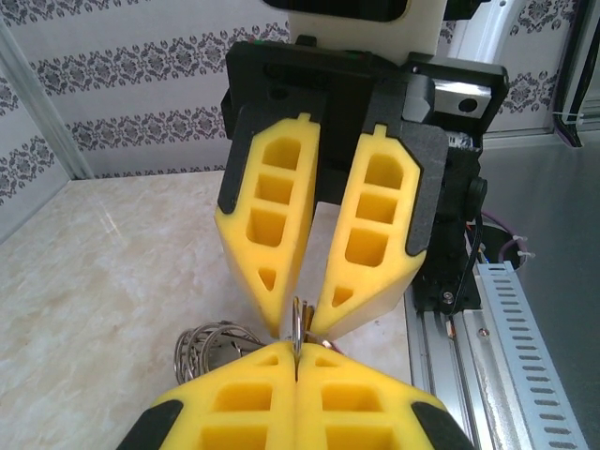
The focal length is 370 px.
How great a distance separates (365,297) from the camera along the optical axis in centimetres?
9.9

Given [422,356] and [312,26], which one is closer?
[312,26]

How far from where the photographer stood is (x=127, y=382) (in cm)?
40.4

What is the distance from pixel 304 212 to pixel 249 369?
50 mm

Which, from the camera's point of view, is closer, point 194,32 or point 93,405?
point 93,405

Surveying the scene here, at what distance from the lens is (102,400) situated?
393mm

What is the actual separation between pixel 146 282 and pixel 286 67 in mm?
473

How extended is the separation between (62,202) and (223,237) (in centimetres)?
80.2

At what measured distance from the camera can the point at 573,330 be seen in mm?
367

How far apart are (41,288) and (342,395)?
624mm

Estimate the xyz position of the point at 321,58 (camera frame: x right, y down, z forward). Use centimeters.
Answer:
(0.9, -5.7, 12.4)

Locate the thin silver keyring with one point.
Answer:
[297, 319]

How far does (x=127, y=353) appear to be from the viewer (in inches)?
17.14

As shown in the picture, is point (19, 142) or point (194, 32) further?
point (19, 142)

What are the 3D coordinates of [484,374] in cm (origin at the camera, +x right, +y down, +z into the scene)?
(18.1, 13.9, 34.7)

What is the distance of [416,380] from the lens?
356 millimetres

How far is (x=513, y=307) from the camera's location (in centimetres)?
39.7

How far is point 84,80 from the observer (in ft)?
2.468
